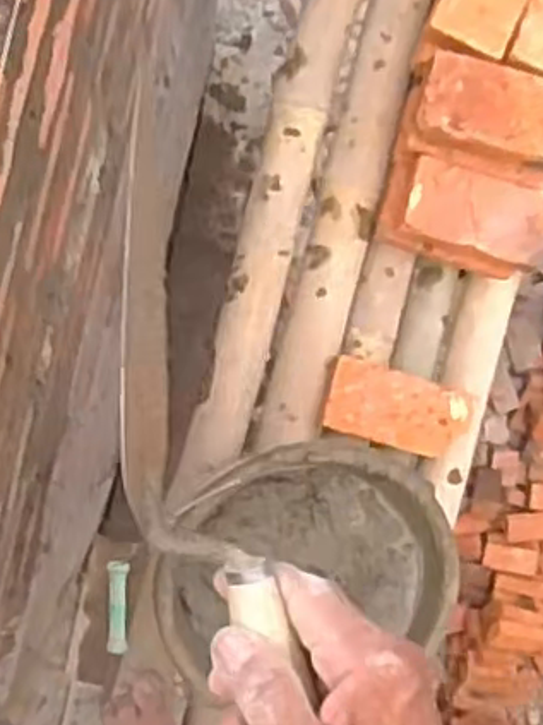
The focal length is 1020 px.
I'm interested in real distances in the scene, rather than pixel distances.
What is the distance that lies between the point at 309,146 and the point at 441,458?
0.385m

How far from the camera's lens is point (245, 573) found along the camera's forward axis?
0.405m

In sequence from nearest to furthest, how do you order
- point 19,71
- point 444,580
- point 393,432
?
point 19,71 → point 444,580 → point 393,432

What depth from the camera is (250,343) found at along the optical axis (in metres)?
1.167

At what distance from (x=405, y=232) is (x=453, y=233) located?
0.058 meters

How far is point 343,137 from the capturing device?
1173 millimetres

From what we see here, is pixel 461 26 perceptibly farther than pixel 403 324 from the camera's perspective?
No

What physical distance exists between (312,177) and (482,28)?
23.7 cm

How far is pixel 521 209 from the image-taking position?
109.6 cm

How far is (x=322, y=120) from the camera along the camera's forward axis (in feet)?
3.842

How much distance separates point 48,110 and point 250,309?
0.484 meters

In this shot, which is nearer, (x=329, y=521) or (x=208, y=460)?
(x=329, y=521)

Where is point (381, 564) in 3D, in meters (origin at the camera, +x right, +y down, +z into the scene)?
(0.113, 0.208, 1.044)

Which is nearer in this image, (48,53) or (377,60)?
(48,53)

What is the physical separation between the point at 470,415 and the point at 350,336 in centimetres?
16.4

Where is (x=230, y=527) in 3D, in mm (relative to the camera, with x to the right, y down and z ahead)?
(-40, 162, 1002)

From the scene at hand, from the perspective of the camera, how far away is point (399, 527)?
3.372 ft

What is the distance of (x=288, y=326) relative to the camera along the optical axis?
116.5 centimetres

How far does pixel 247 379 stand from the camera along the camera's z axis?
3.830ft

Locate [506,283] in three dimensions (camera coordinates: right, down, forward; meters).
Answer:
(0.271, -0.090, 1.190)

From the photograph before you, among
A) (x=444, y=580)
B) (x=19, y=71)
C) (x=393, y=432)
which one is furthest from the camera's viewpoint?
(x=393, y=432)

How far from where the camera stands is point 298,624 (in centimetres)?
40.1

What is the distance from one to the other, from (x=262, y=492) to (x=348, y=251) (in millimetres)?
309
